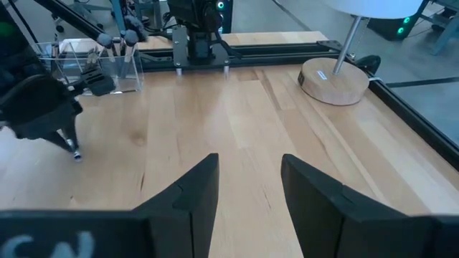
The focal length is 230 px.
**Question:** How far do I shift left or right to line up with the brush seen at (75, 152)? Tell me briefly.
**Answer:** Roughly 0.240 m to the left.

**Question:** how much further does the gripper need to advance to be level with the brush seen at (75, 152)
Tell me briefly.
**Answer:** 0.213 m or so.

